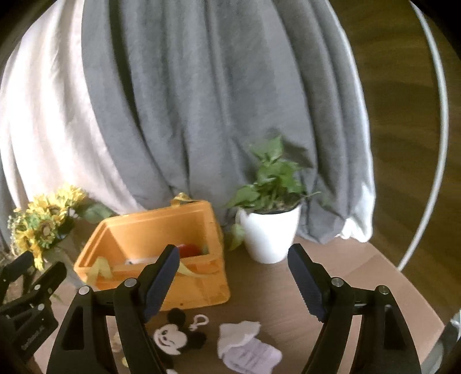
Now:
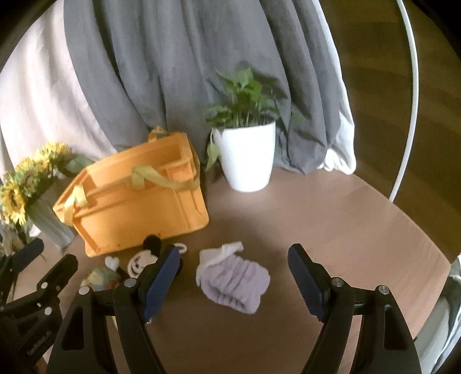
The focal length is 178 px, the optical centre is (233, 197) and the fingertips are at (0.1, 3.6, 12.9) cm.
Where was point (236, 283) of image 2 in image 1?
[254, 362]
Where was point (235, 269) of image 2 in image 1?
[254, 351]
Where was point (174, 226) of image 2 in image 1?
[196, 301]
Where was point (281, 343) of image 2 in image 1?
out of view
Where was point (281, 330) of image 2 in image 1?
out of view
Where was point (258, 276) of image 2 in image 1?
[272, 356]
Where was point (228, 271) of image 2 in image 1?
[247, 352]
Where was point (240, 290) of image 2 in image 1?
[256, 368]
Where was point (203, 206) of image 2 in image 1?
[225, 285]
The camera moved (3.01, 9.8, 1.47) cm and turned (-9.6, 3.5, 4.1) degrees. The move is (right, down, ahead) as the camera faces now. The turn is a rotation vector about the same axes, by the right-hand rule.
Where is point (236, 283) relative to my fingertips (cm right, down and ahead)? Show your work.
Match in image 1: (254, 362)
Lens distortion: too large to triangulate
Depth ≈ 18.9 cm
Right of the camera ≈ 0.3 cm
Down from the camera ≈ 9.9 cm
Offset = (right, down, depth) - fingertips = (0.3, 9.9, 18.9) - (0.1, 3.6, 12.9) = (0.2, 6.3, 6.0) cm
Between the fingers? no
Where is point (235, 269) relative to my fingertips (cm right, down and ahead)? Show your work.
Match in image 1: (254, 351)
Lens distortion: too large to triangulate
Depth ≈ 20.2 cm
Right of the camera ≈ 0.3 cm
Down from the camera ≈ 8.7 cm
Offset = (right, down, depth) - fingertips = (0.3, 8.7, 20.2) - (0.1, 3.6, 12.9) = (0.2, 5.1, 7.3) cm
Between the fingers? no
